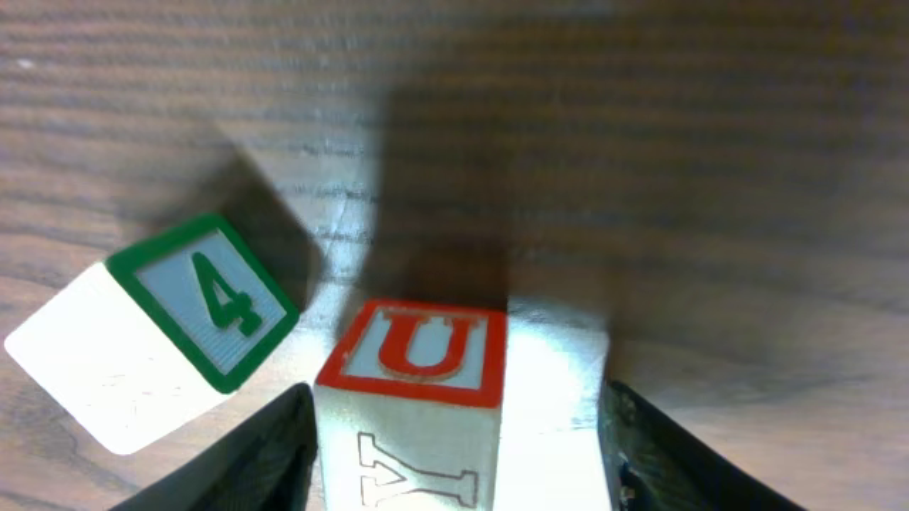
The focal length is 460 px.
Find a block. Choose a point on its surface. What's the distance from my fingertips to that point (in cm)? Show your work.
Where the fingertips would meet: at (449, 422), depth ≈ 9.5 cm
Block: at (412, 376), depth ≈ 7.6 cm
Forward = object depth − fingertip depth = 7.6 − 9.5 = -1.9 cm
Right of the fingertips ≈ -0.6 cm
Down from the fingertips ≈ -1.4 cm
Total distance = √(forward² + right² + down²) = √((-1.9)² + (-0.6)² + (-1.4)²) = 2.4 cm
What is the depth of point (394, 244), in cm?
9.3
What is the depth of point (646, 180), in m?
0.08
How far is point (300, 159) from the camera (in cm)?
9.0
